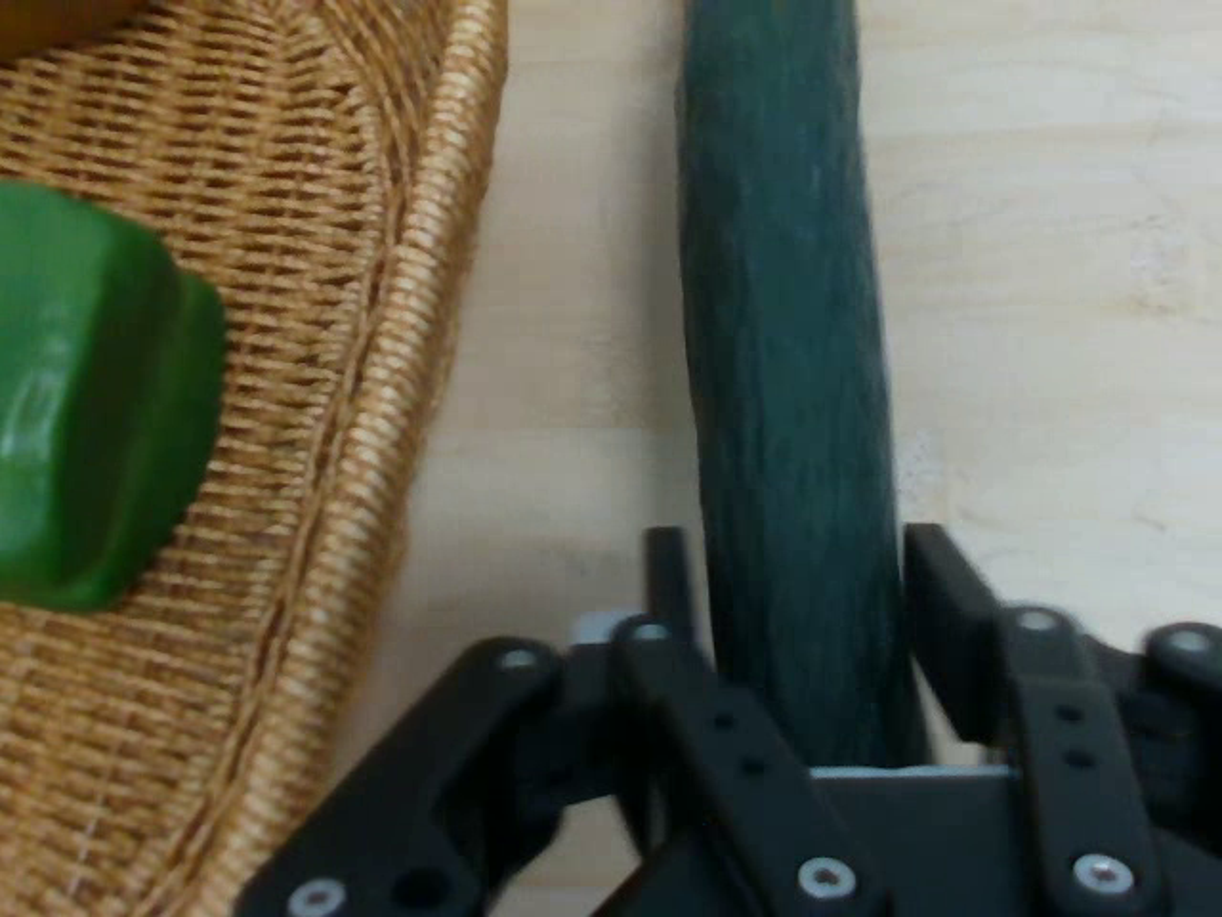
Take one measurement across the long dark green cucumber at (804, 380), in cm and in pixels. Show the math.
Physical span: about 3.2 cm
Edge pixels: (692, 392), (884, 373)
Span in pixels = sqrt((884 - 692)^2 + (392 - 373)^2) = 193 px
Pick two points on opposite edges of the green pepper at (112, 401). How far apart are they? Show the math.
Physical span: about 7.6 cm
Edge pixels: (112, 213), (112, 602)
Span in pixels = 602 - 213 = 389 px
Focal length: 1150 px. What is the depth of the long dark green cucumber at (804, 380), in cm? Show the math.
Depth = focal length * physical span / span in pixels = 1150 * 3.2 / 193 = 19.1 cm
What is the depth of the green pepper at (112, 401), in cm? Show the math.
Depth = focal length * physical span / span in pixels = 1150 * 7.6 / 389 = 22.5 cm
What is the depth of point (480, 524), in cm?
24.8
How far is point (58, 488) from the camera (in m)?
0.206
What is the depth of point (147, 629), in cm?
24.7
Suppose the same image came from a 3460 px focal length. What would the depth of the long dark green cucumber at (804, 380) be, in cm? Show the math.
Depth = focal length * physical span / span in pixels = 3460 * 3.2 / 193 = 57.4 cm
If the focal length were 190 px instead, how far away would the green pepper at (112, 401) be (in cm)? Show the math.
Depth = focal length * physical span / span in pixels = 190 * 7.6 / 389 = 3.7 cm
